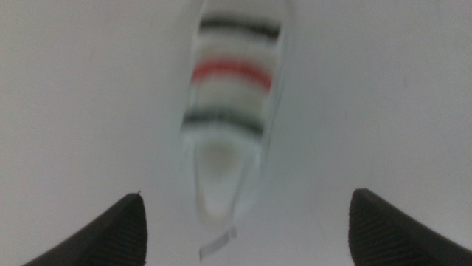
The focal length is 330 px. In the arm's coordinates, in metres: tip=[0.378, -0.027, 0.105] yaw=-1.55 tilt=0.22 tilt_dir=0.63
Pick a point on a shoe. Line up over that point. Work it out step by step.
Shoe: pixel (228, 118)
Going straight down, the gripper lands at: (261, 154)
Offset right in the image ≈ -0.015 m
Offset up in the image ≈ 0.024 m
Image right, in the arm's axes = (cos(yaw), sin(yaw)) = (cos(-1.55), sin(-1.55)) = (0.021, -1.000)
Image up, in the arm's axes = (-sin(yaw), cos(yaw)) = (1.000, 0.021)
Move = offset right × image right + offset up × image up = -0.015 × (0.021, -1.000) + 0.024 × (1.000, 0.021) = (0.024, 0.016) m
Goal = tip + move = (0.378, -0.027) + (0.024, 0.016) = (0.402, -0.011) m
Distance to move = √(0.024² + 0.016²) = 0.029 m
Lined up before moving (within 0.02 m)? 0.029 ≥ 0.02, so no
